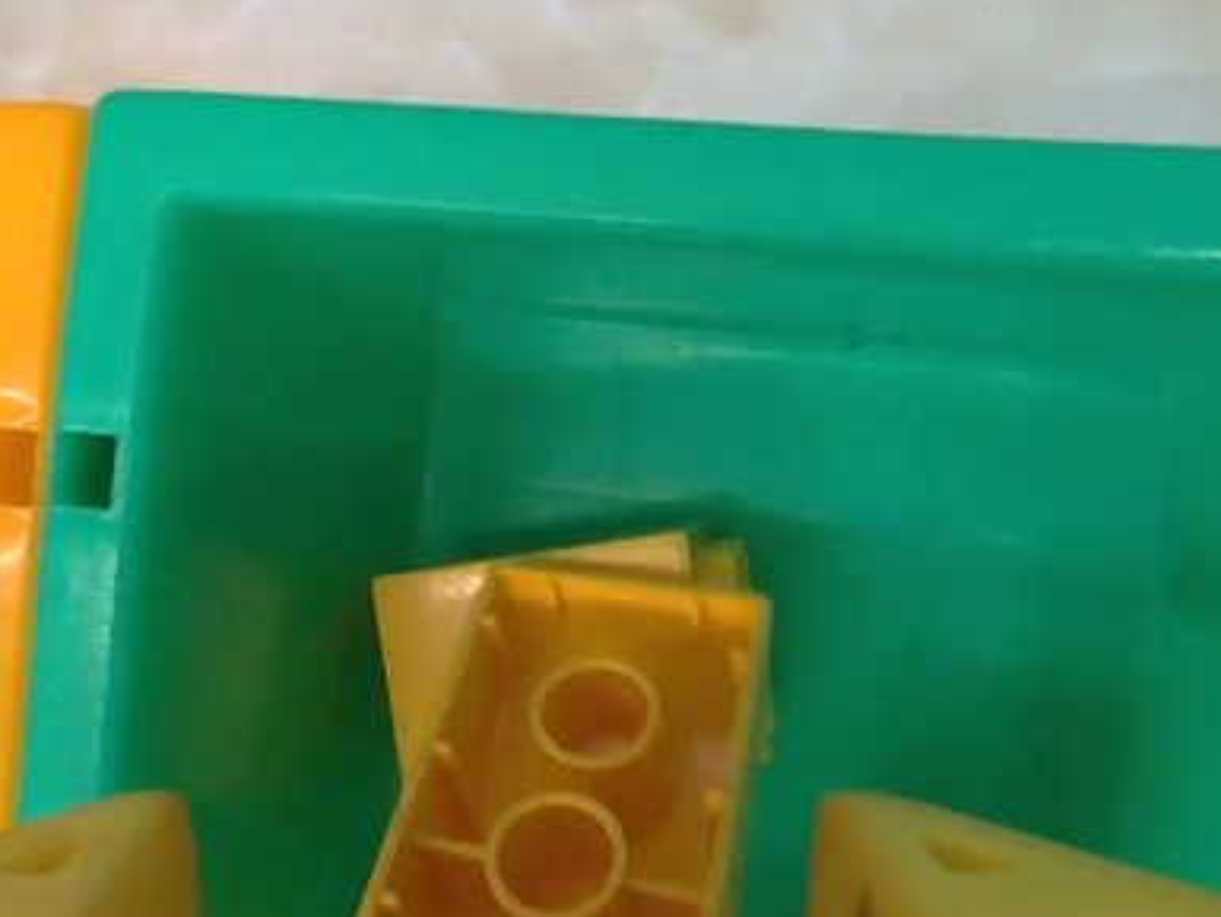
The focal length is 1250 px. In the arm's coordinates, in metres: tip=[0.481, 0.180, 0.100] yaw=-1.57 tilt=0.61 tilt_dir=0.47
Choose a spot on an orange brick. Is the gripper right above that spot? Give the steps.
Orange brick: pixel (543, 867)
Going straight down, the gripper lands at: (579, 784)
Gap right in the picture ≈ -0.003 m
Gap up in the picture ≈ -0.007 m
Picture right, in the arm's axes = (cos(yaw), sin(yaw)) = (cos(-1.57), sin(-1.57)) = (0.001, -1.000)
Picture up, in the arm's axes = (-sin(yaw), cos(yaw)) = (1.000, 0.001)
Move = gap right × picture right + gap up × picture up = -0.003 × (0.001, -1.000) + (-0.007) × (1.000, 0.001) = (-0.007, 0.003) m
Target = tip + move = (0.481, 0.180) + (-0.007, 0.003) = (0.474, 0.183) m
Length of the move = √((-0.007)² + 0.003²) = 0.008 m
Lined up (within 0.02 m)? 0.008 < 0.02, so yes
